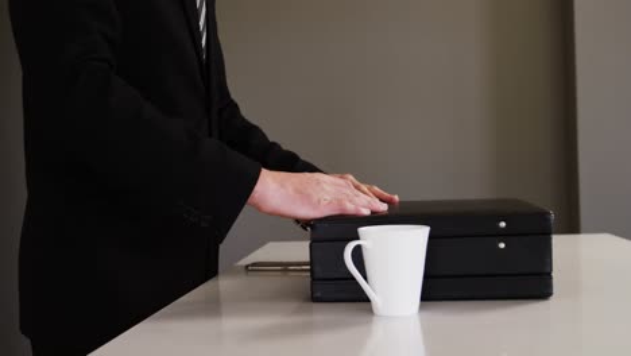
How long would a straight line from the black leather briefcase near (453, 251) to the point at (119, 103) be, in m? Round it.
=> 0.5
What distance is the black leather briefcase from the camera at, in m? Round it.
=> 1.7
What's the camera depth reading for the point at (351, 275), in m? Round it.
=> 1.7
